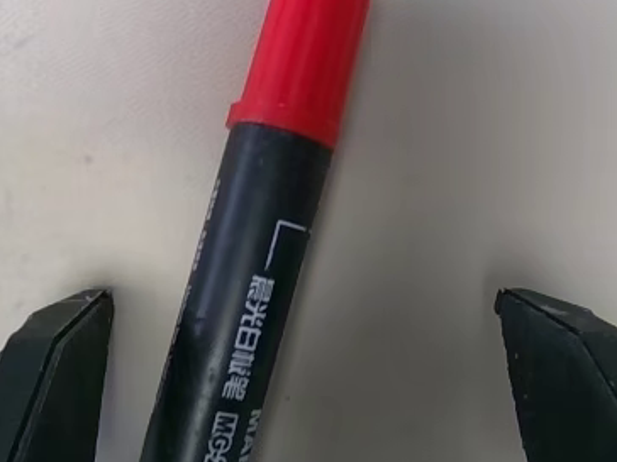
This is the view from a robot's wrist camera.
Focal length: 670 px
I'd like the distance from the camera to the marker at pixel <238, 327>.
approx. 11.1cm
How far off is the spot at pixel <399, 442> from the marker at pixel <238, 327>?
approx. 4.4cm
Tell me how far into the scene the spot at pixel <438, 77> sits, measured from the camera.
approx. 13.2cm
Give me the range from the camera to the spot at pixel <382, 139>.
approx. 13.0cm
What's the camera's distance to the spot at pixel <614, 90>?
approx. 13.9cm
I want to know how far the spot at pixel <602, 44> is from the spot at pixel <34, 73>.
approx. 10.9cm
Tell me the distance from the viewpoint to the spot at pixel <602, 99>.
approx. 13.9cm
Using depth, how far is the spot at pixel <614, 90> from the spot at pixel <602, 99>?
approx. 0.3cm
